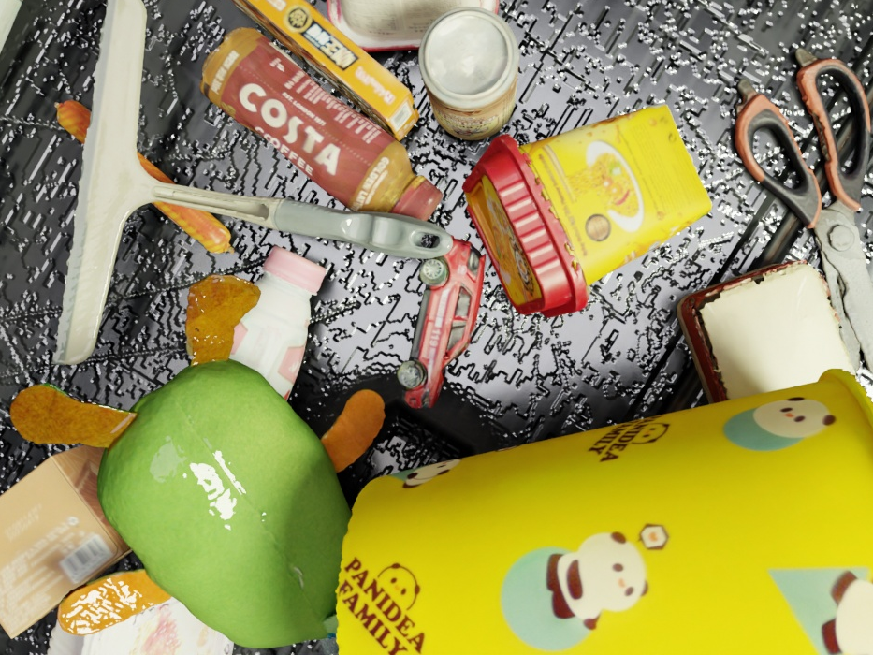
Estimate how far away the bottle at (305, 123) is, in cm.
57.9
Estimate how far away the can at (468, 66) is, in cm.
54.4
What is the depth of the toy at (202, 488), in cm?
51.4
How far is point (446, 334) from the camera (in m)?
0.558
